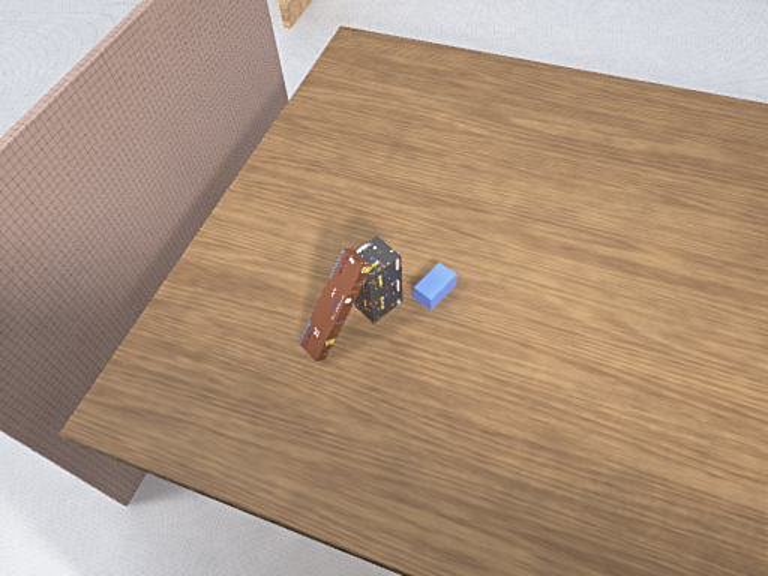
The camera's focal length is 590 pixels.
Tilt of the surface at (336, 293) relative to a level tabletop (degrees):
52
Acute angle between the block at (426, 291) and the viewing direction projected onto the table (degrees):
46
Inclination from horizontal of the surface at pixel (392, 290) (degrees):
90
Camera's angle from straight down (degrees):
34
